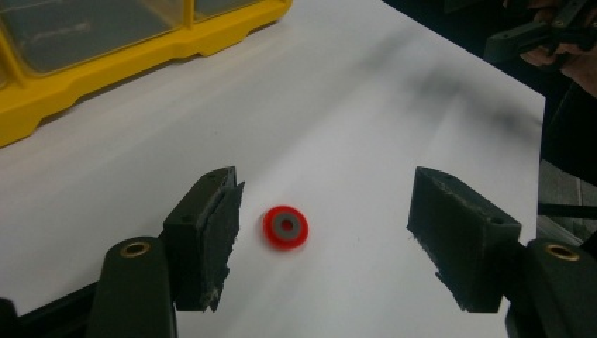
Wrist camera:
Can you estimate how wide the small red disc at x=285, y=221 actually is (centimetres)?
The small red disc at x=285, y=221: about 2.8 cm.

